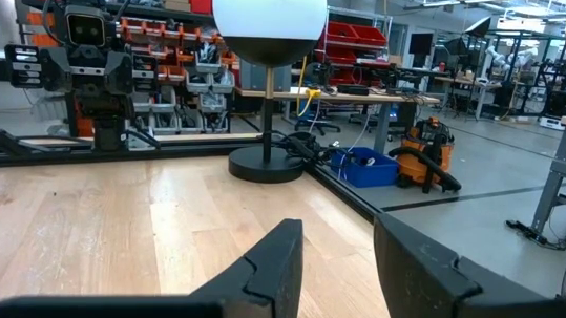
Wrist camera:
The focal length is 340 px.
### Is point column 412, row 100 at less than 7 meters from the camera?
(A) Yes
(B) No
A

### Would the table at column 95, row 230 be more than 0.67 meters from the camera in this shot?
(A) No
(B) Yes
A

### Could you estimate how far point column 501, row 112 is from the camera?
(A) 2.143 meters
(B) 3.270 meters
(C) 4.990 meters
C

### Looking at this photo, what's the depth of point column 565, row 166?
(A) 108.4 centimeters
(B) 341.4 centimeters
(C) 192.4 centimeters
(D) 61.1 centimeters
C

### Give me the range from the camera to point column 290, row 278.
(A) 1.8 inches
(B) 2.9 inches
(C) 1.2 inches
B

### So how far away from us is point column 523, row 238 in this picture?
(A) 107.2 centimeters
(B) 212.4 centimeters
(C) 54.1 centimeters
B

